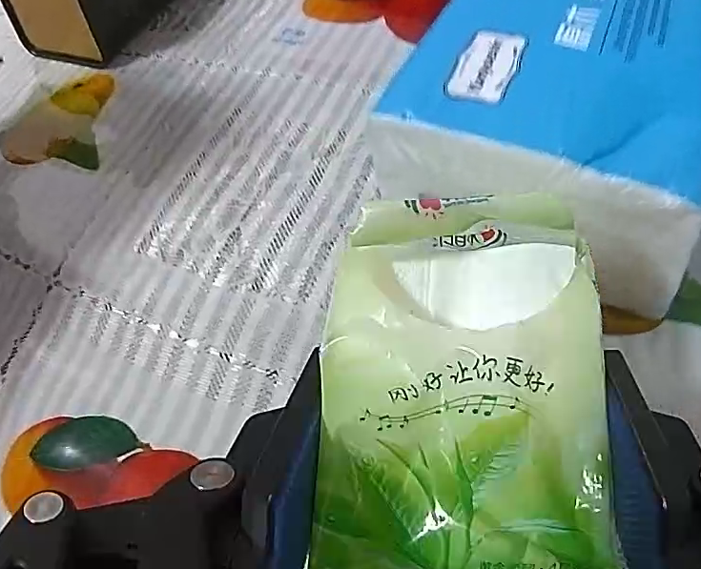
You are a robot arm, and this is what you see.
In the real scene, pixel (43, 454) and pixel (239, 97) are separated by 6 inches, point to point.
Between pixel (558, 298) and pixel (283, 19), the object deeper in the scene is pixel (283, 19).
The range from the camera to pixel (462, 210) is 5 inches.
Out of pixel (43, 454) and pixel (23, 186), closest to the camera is pixel (43, 454).
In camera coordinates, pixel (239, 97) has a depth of 9 inches.
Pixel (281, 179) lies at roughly 8 inches from the camera.
